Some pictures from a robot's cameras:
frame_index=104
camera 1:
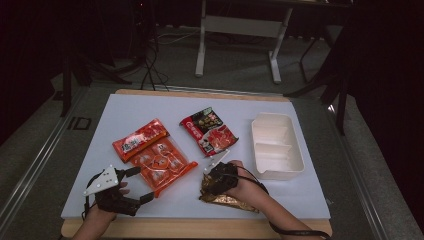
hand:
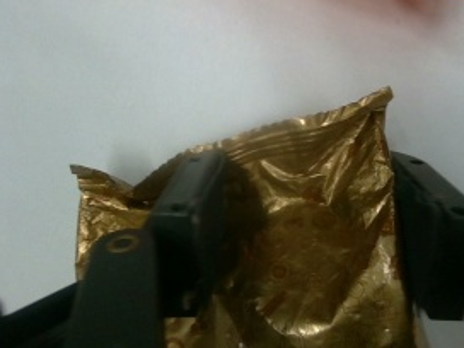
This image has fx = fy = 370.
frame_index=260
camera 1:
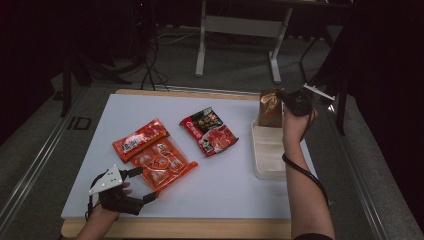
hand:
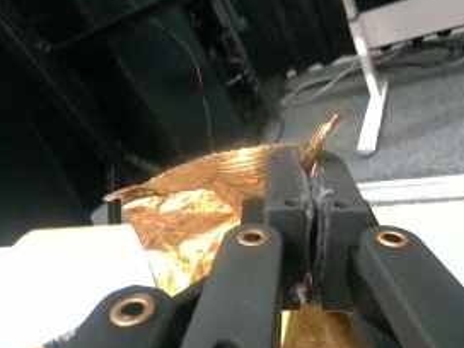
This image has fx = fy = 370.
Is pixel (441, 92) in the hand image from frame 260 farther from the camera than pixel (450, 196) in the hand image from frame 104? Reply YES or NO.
YES
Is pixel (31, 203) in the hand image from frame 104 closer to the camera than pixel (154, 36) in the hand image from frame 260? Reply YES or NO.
YES
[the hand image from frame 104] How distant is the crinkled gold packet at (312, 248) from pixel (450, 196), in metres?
0.028 m
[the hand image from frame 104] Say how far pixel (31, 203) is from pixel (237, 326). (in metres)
0.084 m
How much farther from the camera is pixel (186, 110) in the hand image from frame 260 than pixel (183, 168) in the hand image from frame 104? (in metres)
1.416 m
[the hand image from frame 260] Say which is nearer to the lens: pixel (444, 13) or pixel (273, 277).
Pixel (273, 277)
